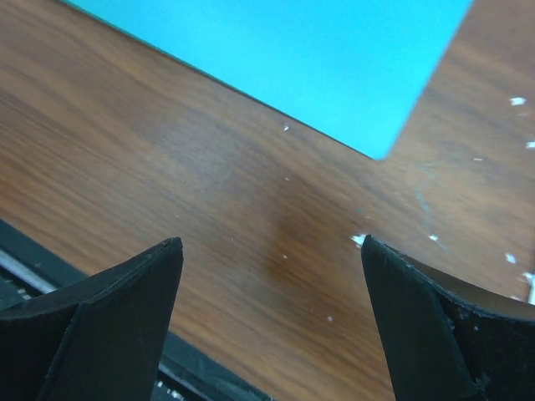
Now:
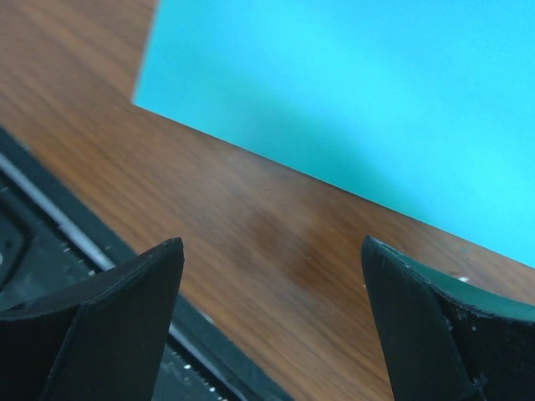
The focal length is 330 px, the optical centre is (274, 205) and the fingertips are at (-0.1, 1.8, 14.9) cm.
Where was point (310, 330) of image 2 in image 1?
[243, 307]
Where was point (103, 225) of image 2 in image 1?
[29, 241]
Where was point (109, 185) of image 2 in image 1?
[29, 198]
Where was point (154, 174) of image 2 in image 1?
[75, 181]
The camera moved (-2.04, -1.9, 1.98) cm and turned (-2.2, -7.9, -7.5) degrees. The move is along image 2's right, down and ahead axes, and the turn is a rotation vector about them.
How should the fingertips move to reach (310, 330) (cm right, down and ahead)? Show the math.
In image 1: (243, 307)
Lens distortion: small
With the camera's turn undone = (243, 307) rotated by (2.2, 7.9, 7.5) degrees = (277, 291)
Shift in y = 291 - 330 = -39 px
Pixels from centre = 291 - 205 = 86 px
Depth = (focal length * move down - pixels from centre * move ahead) / shift = (330 * (-1.9) - 86 * 1.98) / (-39) = (-627 - 170.28) / (-39) = -797.28 / (-39) = 20.4 cm
Right of the camera = (x - centre x) * depth / focal length = (310 - 274) * 20.4 / 330 = 2.2 cm
Down from the camera = (y - centre y) * depth / focal length = (330 - 205) * 20.4 / 330 = 7.7 cm
Offset = (right, down, depth) - fingertips = (2.2, 7.7, 20.4) - (-0.1, 1.8, 14.9) = (2.3, 5.9, 5.5) cm
Between the fingers? no
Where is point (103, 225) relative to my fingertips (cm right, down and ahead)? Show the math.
In image 1: (29, 241)
Lens distortion: small
With the camera's turn undone = (29, 241) rotated by (2.2, 7.9, 7.5) degrees = (92, 199)
Shift in y = 199 - 225 = -26 px
Pixels from centre = 199 - 205 = -6 px
Depth = (focal length * move down - pixels from centre * move ahead) / shift = (330 * (-1.9) - (-6) * 1.98) / (-26) = (-627 - (-11.88)) / (-26) = -615.12 / (-26) = 23.7 cm
Right of the camera = (x - centre x) * depth / focal length = (103 - 274) * 23.7 / 330 = -12.3 cm
Down from the camera = (y - centre y) * depth / focal length = (225 - 205) * 23.7 / 330 = 1.4 cm
Offset = (right, down, depth) - fingertips = (-12.3, 1.4, 23.7) - (-0.1, 1.8, 14.9) = (-12.2, -0.4, 8.8) cm
Between the fingers? no
